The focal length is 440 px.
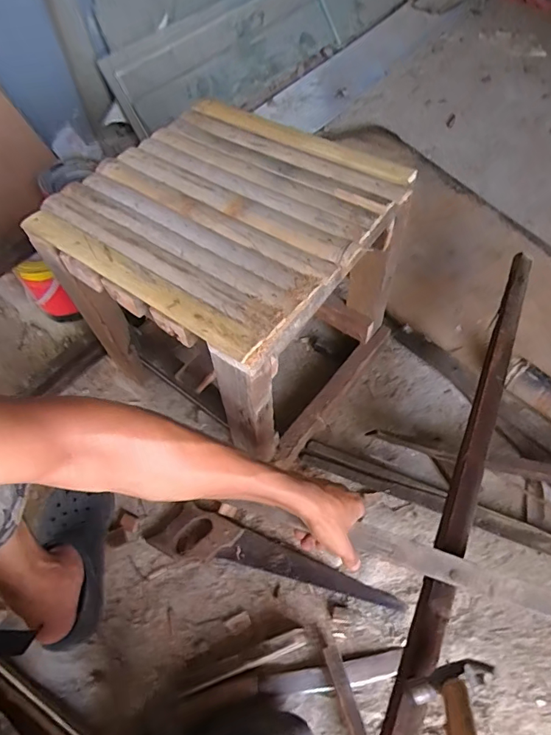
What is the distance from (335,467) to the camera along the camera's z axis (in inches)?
30.71

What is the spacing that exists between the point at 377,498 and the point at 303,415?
0.190 m

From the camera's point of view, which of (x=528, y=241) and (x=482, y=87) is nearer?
(x=528, y=241)

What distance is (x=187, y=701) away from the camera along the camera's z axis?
0.650m

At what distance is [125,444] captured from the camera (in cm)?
36.2

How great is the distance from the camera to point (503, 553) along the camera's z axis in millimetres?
714

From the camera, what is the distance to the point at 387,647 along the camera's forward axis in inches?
26.69

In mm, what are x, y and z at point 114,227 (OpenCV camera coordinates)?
(-201, -176, 559)

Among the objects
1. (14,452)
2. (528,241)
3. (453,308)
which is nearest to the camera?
(14,452)

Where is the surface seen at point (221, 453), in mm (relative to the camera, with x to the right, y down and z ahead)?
(-50, 80, 414)

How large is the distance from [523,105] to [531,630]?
154.3 centimetres

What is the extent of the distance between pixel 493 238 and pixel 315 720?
1039 mm

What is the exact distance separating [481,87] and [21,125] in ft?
4.685

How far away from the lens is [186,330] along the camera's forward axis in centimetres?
49.5

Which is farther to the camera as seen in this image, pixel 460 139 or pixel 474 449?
pixel 460 139

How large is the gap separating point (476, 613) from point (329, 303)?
578 millimetres

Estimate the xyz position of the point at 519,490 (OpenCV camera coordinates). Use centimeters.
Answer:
(42.5, 21.4, 76.3)

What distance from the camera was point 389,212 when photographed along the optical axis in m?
0.588

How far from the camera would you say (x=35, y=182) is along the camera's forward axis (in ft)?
3.063

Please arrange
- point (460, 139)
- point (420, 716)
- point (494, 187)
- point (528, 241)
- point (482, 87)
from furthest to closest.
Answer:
point (482, 87), point (460, 139), point (494, 187), point (528, 241), point (420, 716)

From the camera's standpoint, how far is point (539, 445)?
0.783m

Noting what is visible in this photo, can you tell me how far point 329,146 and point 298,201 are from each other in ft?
0.411

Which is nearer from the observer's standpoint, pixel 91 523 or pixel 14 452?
pixel 14 452
